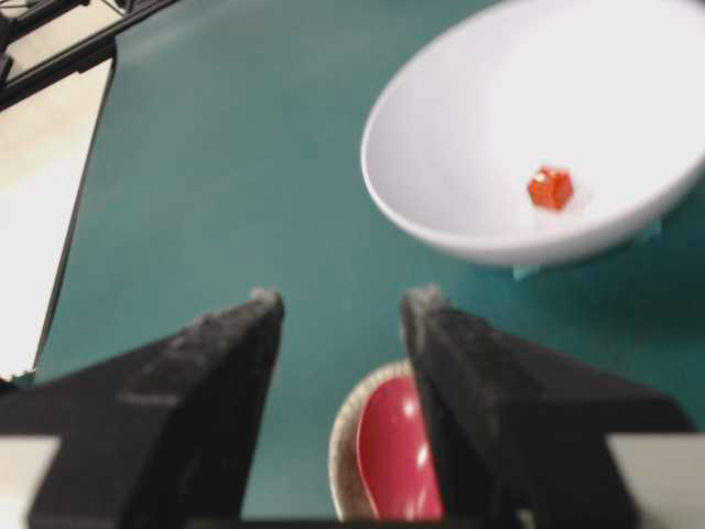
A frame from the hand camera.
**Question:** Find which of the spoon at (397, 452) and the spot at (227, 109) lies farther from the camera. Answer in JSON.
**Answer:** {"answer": "spot at (227, 109)"}

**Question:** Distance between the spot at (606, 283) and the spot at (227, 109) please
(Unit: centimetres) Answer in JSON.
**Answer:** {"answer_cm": 32.5}

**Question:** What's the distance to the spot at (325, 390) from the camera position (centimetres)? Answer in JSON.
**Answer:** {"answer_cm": 32.4}

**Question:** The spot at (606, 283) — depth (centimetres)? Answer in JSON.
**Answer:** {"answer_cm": 29.2}

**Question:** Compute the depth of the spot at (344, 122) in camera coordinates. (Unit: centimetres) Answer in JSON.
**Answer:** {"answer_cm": 44.6}

